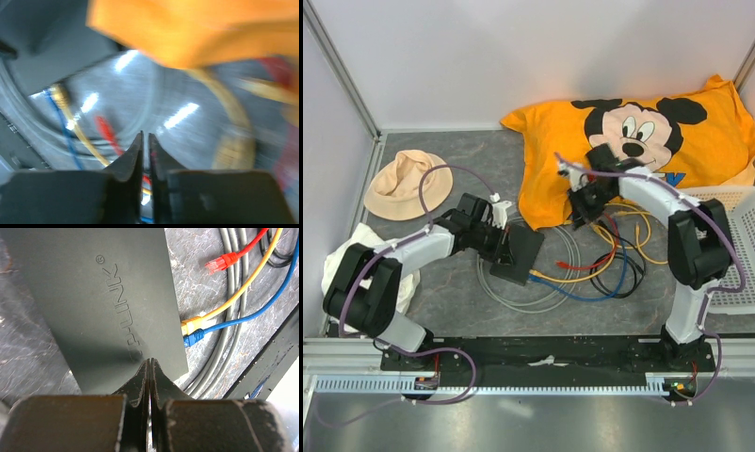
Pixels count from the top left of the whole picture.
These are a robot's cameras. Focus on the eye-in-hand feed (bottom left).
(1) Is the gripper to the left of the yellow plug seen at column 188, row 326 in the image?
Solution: Yep
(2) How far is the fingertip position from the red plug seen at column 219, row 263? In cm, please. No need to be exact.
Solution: 12 centimeters
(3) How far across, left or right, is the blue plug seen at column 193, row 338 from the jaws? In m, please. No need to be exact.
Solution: 0.05 meters to the right
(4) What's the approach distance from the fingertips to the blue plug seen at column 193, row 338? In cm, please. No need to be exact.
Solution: 4 centimeters
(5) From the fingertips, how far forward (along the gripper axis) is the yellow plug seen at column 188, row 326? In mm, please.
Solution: 48 millimeters
